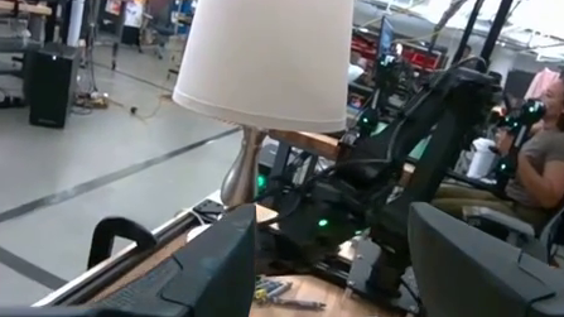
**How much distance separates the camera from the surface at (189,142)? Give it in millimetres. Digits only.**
3849

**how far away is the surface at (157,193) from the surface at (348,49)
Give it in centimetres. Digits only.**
239.9

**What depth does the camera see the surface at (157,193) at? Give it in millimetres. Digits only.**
2750

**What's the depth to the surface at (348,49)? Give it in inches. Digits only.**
22.3

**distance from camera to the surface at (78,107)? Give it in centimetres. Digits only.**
392.9

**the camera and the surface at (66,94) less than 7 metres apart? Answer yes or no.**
Yes.

